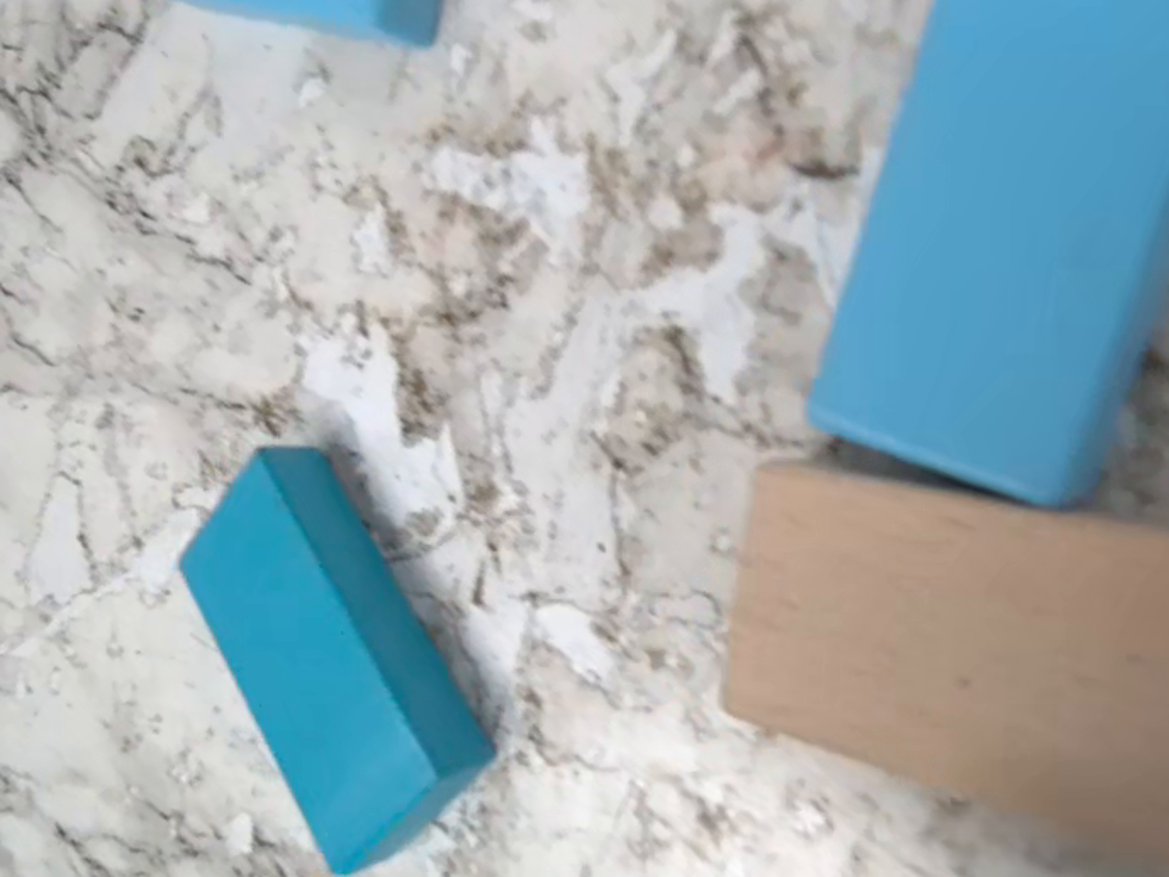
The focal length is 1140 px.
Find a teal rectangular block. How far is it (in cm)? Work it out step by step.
Location: (343, 679)
Edge pixels: (229, 491), (422, 826)
Apparent size = √((422 - 229)² + (826 - 491)²) = 387 px
Real size ≈ 6.0 cm
Distance from the camera = focal length · real size / apparent size = 1140 · 6.0 / 387 = 17.7 cm
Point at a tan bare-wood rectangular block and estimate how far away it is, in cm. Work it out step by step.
Location: (1124, 679)
Edge pixels: (1025, 815), (1082, 515)
Apparent size = √((1082 - 1025)² + (815 - 515)²) = 305 px
Real size ≈ 2.9 cm
Distance from the camera = focal length · real size / apparent size = 1140 · 2.9 / 305 = 10.8 cm
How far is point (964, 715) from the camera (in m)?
0.120
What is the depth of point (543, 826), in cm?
17.3
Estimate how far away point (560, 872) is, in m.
0.171
